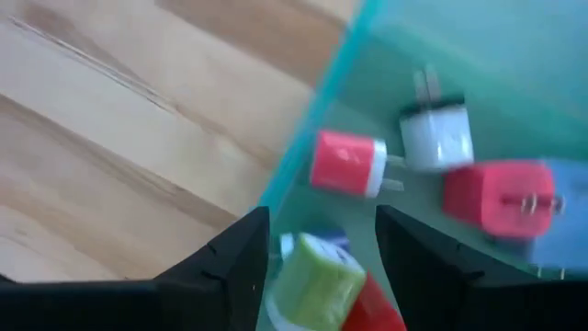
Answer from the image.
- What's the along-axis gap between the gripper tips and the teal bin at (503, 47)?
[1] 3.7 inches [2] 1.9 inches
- 1
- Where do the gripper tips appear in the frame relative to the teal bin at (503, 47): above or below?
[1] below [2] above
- 1
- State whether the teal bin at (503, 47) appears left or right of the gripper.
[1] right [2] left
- 1
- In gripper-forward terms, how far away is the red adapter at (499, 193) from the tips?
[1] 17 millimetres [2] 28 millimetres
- 2
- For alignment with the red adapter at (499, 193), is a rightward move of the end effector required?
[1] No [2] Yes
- 2
